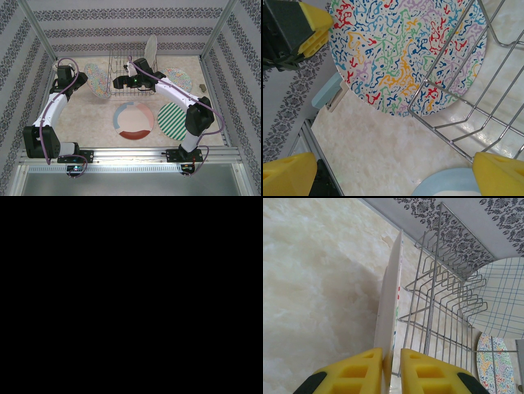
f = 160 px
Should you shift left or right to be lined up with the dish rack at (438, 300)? right
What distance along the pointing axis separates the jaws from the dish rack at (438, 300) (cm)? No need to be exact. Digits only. 34
